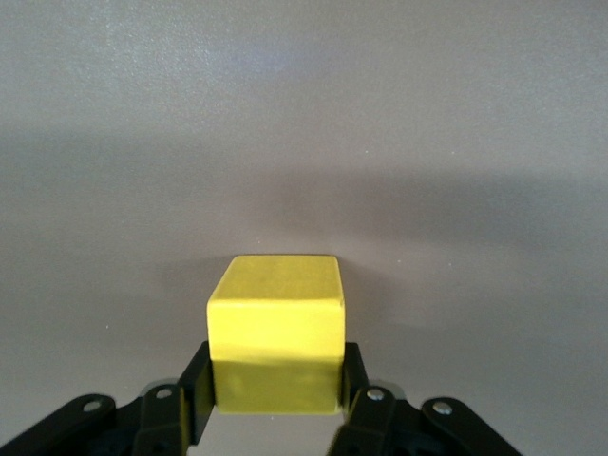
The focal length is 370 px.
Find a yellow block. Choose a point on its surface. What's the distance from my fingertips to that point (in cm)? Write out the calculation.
Where the fingertips would meet: at (282, 363), depth ~ 16.4 cm
Yellow block: at (275, 308), depth ~ 12.6 cm
Ahead = object depth - fingertip depth = 12.6 - 16.4 = -3.8 cm
Right of the fingertips ~ 0.0 cm
Down from the fingertips ~ -3.3 cm
Distance = sqrt(ahead**2 + right**2 + down**2) = sqrt((-3.8)**2 + 0.0**2 + (-3.3)**2) = 5.0 cm
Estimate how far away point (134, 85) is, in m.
0.15
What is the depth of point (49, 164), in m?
0.17
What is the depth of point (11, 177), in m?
0.17
